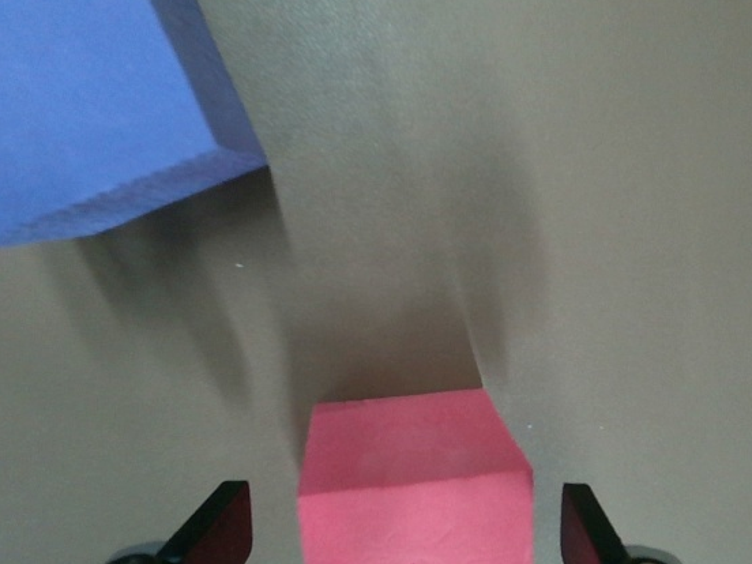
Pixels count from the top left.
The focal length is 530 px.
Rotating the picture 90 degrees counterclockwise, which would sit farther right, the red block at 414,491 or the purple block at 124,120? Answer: The red block
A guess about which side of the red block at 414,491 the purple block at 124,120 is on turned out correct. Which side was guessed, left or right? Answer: Left
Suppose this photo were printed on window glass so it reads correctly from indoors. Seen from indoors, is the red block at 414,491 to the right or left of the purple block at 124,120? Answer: Right
